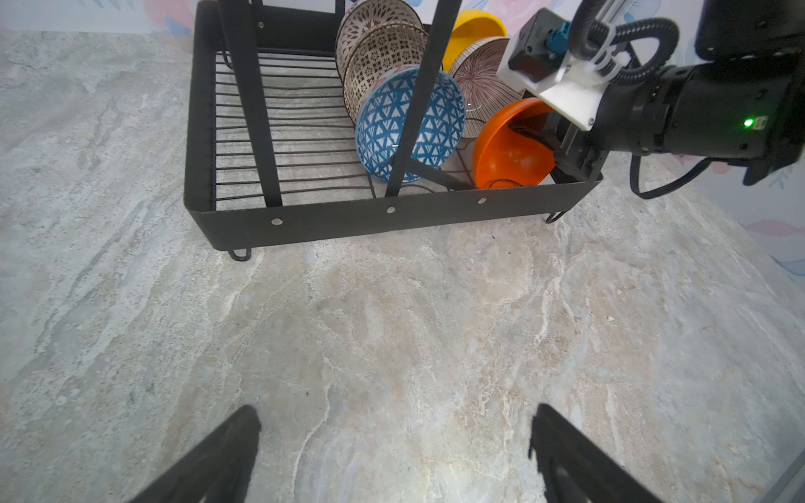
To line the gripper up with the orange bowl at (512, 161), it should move 14 centimetres to the right and 3 centimetres up.
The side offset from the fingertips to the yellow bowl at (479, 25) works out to 11 centimetres to the right.
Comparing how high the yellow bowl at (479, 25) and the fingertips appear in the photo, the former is higher.
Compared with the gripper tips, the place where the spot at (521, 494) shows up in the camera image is lower.
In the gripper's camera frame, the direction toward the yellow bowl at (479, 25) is up.
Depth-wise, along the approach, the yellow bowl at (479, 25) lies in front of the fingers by 38 centimetres.
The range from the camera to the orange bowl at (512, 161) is 32 centimetres.
